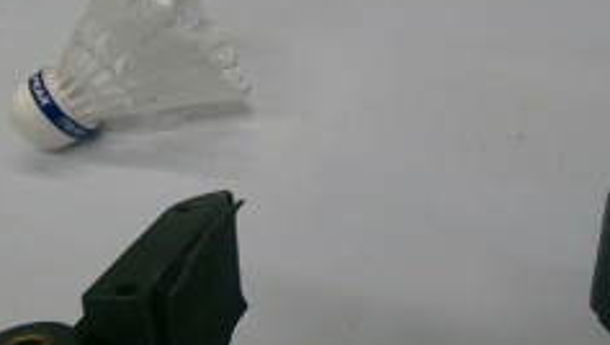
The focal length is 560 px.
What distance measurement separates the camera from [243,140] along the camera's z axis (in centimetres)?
19.9

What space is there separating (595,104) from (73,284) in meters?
0.169

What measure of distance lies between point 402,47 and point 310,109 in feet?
0.152

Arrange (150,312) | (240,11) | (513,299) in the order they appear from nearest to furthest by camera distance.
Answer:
(150,312) < (513,299) < (240,11)

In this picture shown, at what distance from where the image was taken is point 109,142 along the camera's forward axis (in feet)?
0.711

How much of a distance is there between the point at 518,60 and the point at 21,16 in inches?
10.05

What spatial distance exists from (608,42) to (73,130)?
0.192 m

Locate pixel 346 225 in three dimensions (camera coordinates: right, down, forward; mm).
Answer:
(12, 15, 160)

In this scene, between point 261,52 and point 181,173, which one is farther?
point 261,52

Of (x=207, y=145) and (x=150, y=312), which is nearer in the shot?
(x=150, y=312)

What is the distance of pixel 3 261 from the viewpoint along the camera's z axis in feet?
0.605

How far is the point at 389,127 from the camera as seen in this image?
185mm

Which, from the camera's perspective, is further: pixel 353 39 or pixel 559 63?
pixel 353 39

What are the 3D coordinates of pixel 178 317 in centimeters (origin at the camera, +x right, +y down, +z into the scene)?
(-1.6, 1.9, 7.4)

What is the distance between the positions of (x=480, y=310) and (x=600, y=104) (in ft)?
0.279

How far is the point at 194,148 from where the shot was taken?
203 mm

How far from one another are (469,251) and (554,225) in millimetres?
24

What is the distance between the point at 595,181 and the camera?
0.490ft

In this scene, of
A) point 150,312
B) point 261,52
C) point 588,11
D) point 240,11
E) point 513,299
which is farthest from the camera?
point 240,11

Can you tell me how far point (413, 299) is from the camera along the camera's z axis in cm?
13.8

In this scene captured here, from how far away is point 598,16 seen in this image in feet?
0.663

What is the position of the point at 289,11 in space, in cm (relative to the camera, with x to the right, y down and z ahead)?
(-0.6, -7.1, 25.6)

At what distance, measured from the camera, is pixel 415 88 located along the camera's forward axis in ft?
0.646
